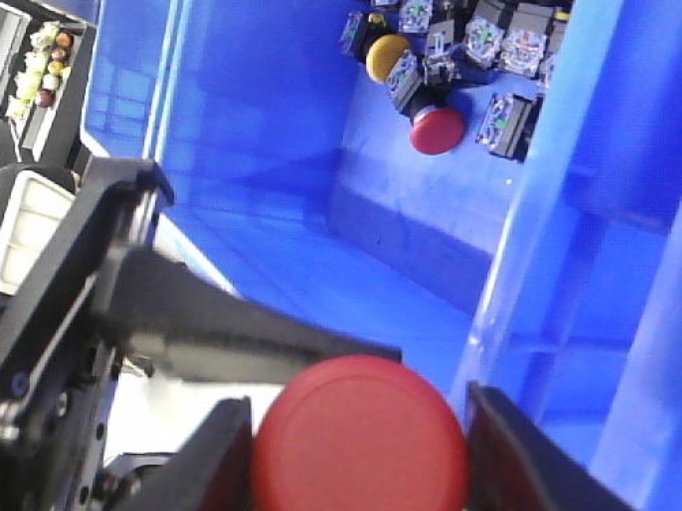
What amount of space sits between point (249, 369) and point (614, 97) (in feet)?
0.37

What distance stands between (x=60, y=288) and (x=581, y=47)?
0.14 metres

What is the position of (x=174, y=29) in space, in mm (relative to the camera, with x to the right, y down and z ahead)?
(-129, -176, 528)

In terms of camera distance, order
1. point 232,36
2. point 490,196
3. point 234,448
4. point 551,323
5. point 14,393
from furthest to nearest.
1. point 232,36
2. point 490,196
3. point 551,323
4. point 14,393
5. point 234,448

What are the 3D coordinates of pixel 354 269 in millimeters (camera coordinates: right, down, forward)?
(10, 10, 470)

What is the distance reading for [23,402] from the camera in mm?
158

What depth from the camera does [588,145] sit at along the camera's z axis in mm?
169

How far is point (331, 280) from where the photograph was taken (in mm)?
431

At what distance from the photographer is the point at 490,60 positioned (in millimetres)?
388

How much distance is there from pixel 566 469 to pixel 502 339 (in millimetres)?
97

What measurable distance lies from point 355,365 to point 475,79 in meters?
0.34

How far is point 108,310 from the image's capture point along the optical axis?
0.17m

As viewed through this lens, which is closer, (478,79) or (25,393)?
(25,393)

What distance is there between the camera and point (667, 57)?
157 mm

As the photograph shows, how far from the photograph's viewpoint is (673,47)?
0.16 metres

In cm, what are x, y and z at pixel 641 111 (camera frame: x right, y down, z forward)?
(7.4, -3.5, 16.3)

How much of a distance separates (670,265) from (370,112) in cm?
44.2

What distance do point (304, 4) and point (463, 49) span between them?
0.667 ft

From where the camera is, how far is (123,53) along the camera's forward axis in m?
0.88

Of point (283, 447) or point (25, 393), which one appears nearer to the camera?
point (283, 447)

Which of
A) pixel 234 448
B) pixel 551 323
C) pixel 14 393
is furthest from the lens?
pixel 551 323

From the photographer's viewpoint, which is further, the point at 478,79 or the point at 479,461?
the point at 478,79

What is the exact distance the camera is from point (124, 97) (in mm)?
876
